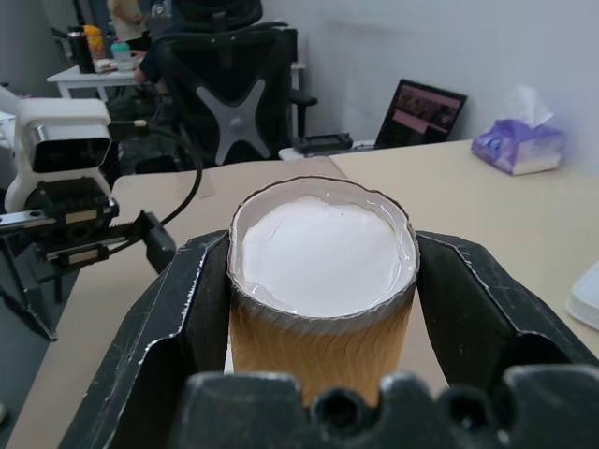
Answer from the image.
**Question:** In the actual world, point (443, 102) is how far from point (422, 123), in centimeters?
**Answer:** Around 7.8 centimeters, point to point.

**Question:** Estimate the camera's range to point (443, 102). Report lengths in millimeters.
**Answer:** Looks like 921 millimeters.

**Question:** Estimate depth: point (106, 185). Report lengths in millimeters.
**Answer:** Around 255 millimeters.

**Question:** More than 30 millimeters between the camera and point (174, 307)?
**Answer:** yes

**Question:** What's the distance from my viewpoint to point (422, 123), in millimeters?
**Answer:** The camera is 984 millimeters from point (422, 123).

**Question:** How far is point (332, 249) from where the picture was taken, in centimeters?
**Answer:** Its depth is about 10.1 centimeters.

